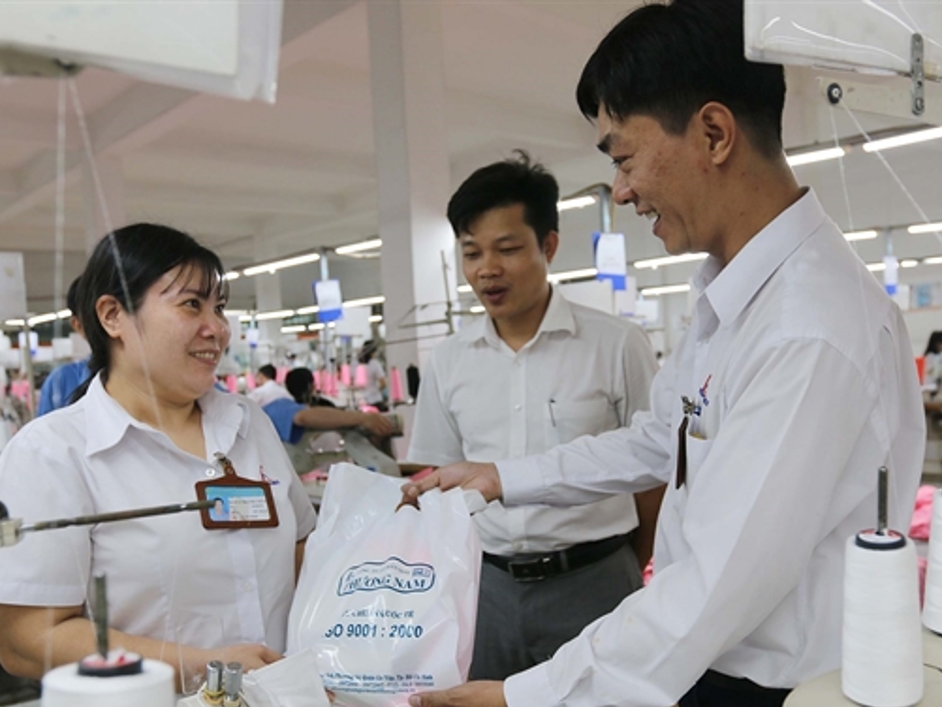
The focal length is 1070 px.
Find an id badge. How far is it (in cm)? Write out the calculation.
Position in the image: (235, 501)
Endpoints: (198, 486), (275, 516)
Span in the image = sqrt((275 - 198)^2 + (516 - 486)^2) = 83 px
True span ≈ 11.3 cm
Depth = focal length * true span / span in the image = 1070 * 11.3 / 83 = 145.7 cm
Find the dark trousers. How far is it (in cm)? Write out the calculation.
Position in the image: (551, 621)
Endpoints: (478, 619), (643, 585)
Span in the image = sqrt((643 - 478)^2 + (619 - 585)^2) = 168 px
True span ≈ 31.4 cm
Depth = focal length * true span / span in the image = 1070 * 31.4 / 168 = 200.0 cm
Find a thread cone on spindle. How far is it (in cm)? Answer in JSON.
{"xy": [880, 623], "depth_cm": 95.0}
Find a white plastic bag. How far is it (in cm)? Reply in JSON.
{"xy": [388, 597], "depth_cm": 128.5}
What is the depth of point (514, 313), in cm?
209.4
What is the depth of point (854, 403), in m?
1.151
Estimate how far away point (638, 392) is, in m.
2.113
